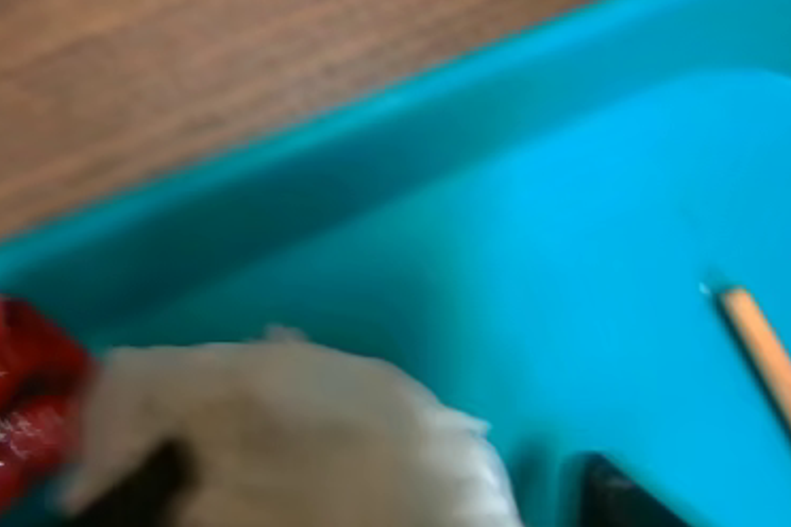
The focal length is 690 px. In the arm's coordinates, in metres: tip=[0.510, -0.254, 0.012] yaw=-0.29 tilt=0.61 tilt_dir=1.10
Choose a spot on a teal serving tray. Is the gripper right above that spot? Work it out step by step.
Teal serving tray: at (760, 128)
Where the gripper would land: (379, 479)
Gap right in the picture ≈ 0.069 m
Gap up in the picture ≈ 0.056 m
Picture right, in the arm's axes = (cos(yaw), sin(yaw)) = (cos(-0.29), sin(-0.29)) = (0.958, -0.286)
Picture up, in the arm's axes = (-sin(yaw), cos(yaw)) = (0.286, 0.958)
Move = gap right × picture right + gap up × picture up = 0.069 × (0.958, -0.286) + 0.056 × (0.286, 0.958) = (0.082, 0.034) m
New position = tip + move = (0.510, -0.254) + (0.082, 0.034) = (0.592, -0.220) m
Distance to move = √(0.082² + 0.034²) = 0.089 m
Lined up (within 0.02 m)? 0.089 ≥ 0.02, so no
